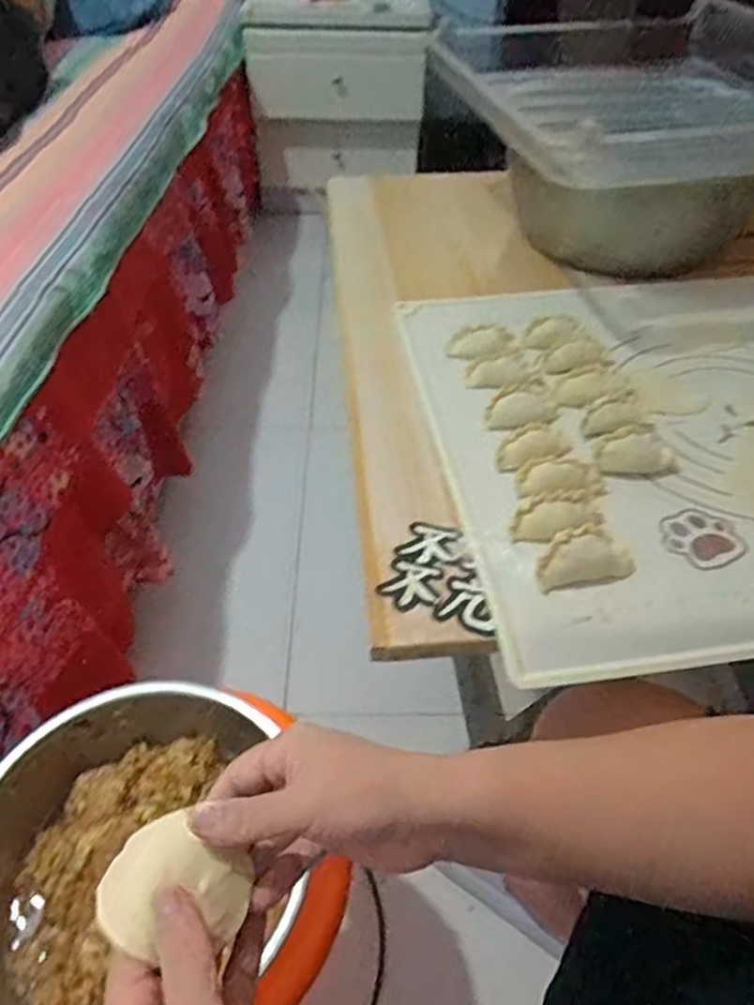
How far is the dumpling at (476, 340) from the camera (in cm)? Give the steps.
Edges: (446, 347), (513, 337)
Real size ≈ 5.6 cm
Apparent size = √((513 - 446)² + (347 - 337)²) = 68 px
Focal length ≈ 700 px
Depth = focal length · real size / apparent size = 700 · 5.6 / 68 = 57.6 cm
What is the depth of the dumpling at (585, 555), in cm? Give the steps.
Edges: (536, 576), (633, 560)
Real size ≈ 5.8 cm
Apparent size = √((633 - 536)² + (576 - 560)²) = 98 px
Depth = focal length · real size / apparent size = 700 · 5.8 / 98 = 41.4 cm
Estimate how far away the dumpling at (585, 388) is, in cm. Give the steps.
Edges: (553, 398), (617, 379)
Real size ≈ 5.2 cm
Apparent size = √((617 - 553)² + (398 - 379)²) = 67 px
Depth = focal length · real size / apparent size = 700 · 5.2 / 67 = 54.3 cm
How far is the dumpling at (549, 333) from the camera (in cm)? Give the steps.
Edges: (522, 338), (577, 327)
Real size ≈ 4.8 cm
Apparent size = √((577 - 522)² + (338 - 327)²) = 56 px
Depth = focal length · real size / apparent size = 700 · 4.8 / 56 = 60.0 cm
